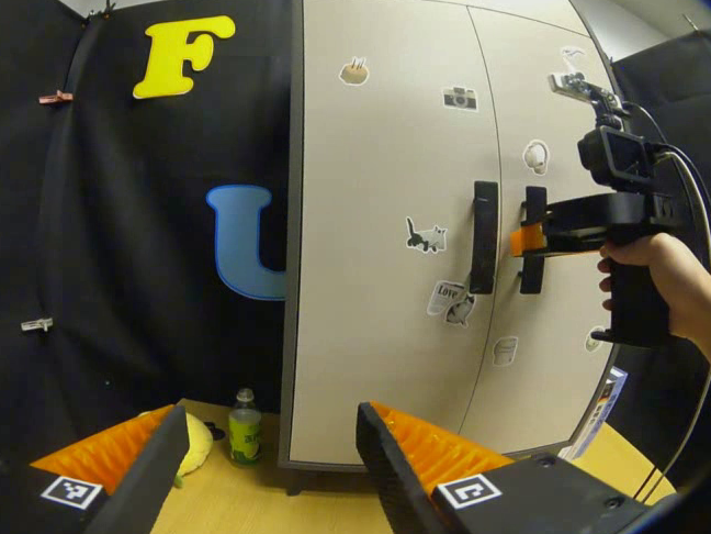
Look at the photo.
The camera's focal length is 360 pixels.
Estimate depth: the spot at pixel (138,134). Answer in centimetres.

Approximately 69.9 centimetres.

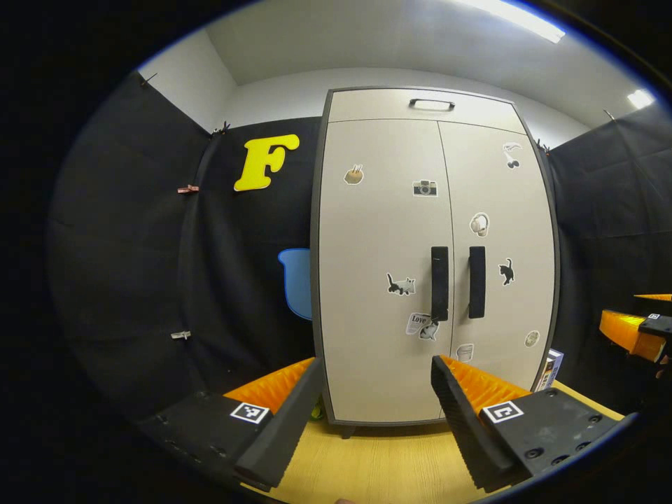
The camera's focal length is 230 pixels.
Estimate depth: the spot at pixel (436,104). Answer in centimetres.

Approximately 38.7 centimetres.

